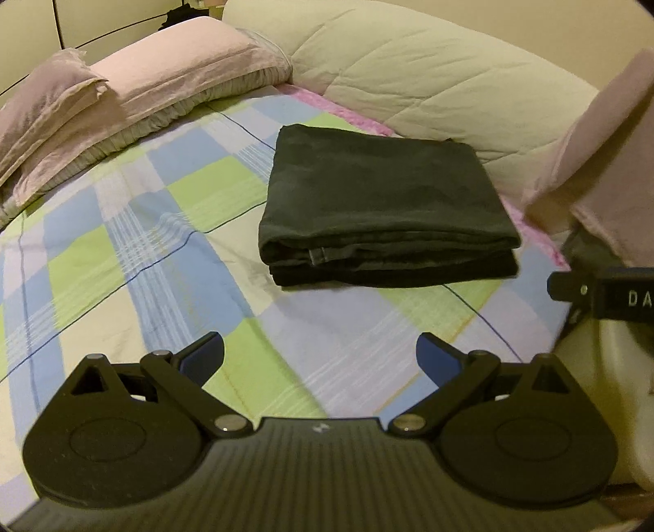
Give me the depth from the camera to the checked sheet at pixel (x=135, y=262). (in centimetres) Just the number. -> 39.6
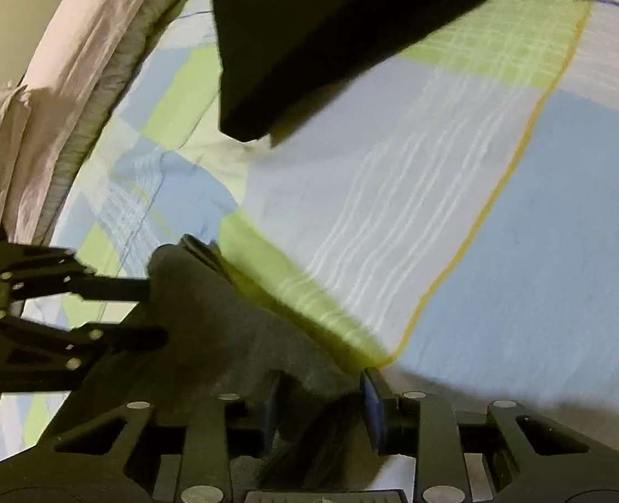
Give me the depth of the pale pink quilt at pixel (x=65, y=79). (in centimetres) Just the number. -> 62.7
